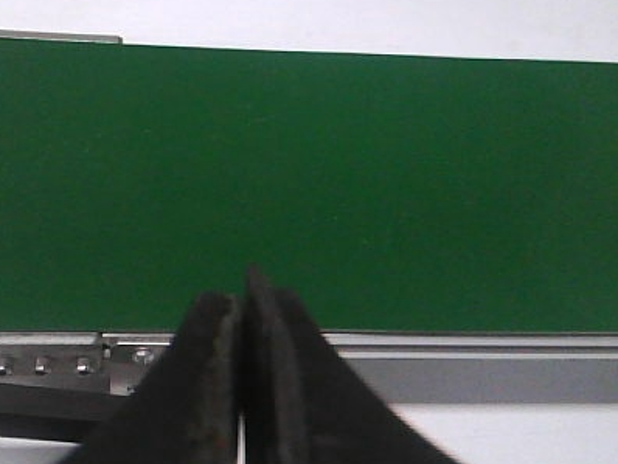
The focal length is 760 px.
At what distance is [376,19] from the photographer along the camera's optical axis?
0.500 metres

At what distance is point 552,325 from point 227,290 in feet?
0.418

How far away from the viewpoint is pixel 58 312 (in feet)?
0.912

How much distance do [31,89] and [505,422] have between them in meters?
0.262

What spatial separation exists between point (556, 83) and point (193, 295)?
21.9cm

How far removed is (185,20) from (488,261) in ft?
0.832

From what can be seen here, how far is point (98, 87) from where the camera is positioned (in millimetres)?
340

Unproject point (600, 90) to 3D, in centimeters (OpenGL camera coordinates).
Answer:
(14.4, 7.1, -39.5)

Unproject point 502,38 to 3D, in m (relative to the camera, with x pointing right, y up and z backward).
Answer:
(0.126, 0.128, -0.510)

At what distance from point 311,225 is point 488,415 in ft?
0.412

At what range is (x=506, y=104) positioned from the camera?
37.8cm

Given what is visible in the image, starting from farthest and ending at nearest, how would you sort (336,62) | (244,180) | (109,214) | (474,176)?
1. (336,62)
2. (474,176)
3. (244,180)
4. (109,214)

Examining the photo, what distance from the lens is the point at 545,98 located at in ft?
1.262

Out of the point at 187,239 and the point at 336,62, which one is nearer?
the point at 187,239

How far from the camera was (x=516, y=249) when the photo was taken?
33.1cm

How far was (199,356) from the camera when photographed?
0.296ft

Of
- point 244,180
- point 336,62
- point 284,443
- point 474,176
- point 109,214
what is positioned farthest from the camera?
point 336,62

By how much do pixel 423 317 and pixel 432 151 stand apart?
3.36 inches

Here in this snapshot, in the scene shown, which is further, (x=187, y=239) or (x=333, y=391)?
(x=187, y=239)

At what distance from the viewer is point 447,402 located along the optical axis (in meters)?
0.366

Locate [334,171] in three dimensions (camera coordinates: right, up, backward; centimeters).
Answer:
(1.1, 2.7, -33.7)

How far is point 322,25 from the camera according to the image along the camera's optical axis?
48.8 centimetres

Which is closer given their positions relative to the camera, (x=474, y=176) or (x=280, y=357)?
(x=280, y=357)
